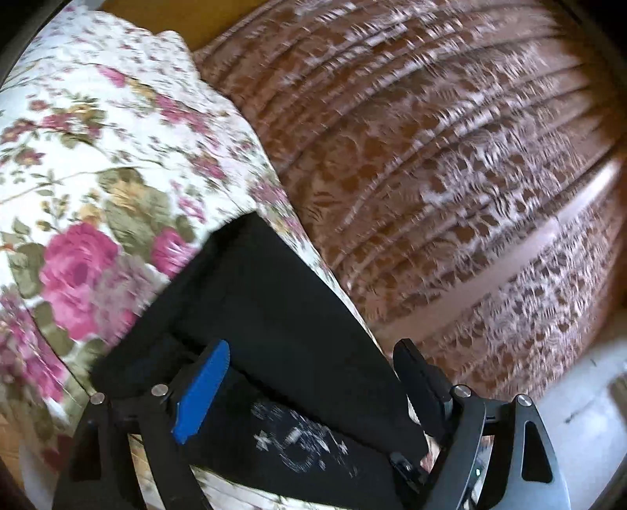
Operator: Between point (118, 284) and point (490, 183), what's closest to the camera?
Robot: point (118, 284)
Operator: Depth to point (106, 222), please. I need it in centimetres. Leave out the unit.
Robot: 10.7
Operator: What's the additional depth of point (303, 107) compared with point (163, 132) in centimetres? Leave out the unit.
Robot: 27.0
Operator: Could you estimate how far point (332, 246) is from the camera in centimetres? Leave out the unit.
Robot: 66.6
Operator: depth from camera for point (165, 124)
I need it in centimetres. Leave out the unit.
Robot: 22.5
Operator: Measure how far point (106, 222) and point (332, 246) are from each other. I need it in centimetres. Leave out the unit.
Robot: 59.1
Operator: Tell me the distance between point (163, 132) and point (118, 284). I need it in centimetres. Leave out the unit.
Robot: 22.5
